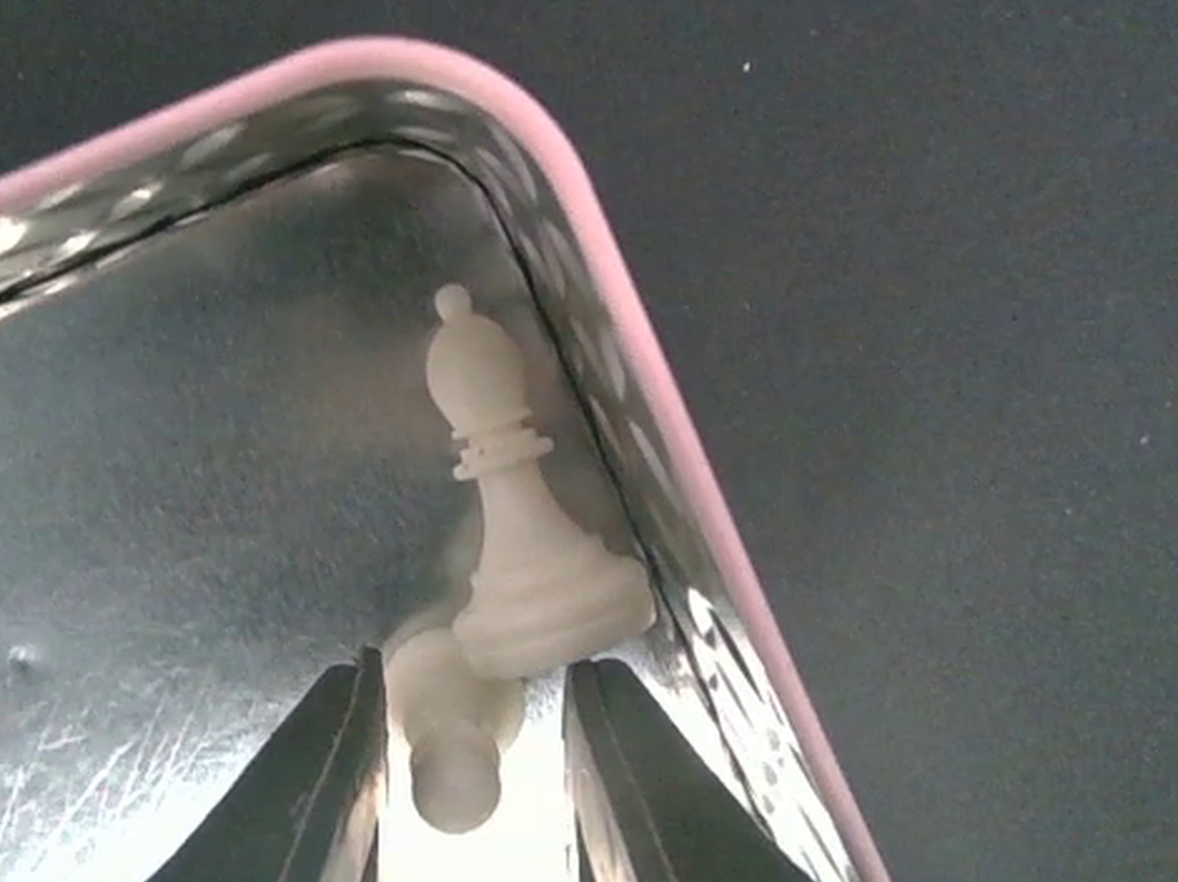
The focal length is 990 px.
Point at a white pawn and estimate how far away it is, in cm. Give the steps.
Pixel: (462, 720)
Opposite edges: (407, 741), (521, 710)
Apparent span = √((521 - 407)² + (741 - 710)²) = 118 px
True span ≈ 1.2 cm
Depth = focal length × true span / apparent span = 990 × 1.2 / 118 = 10.1 cm
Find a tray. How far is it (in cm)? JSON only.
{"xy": [43, 477], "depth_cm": 10.4}
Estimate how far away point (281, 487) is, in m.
0.106
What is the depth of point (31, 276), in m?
0.097
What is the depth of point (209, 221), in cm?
10.2
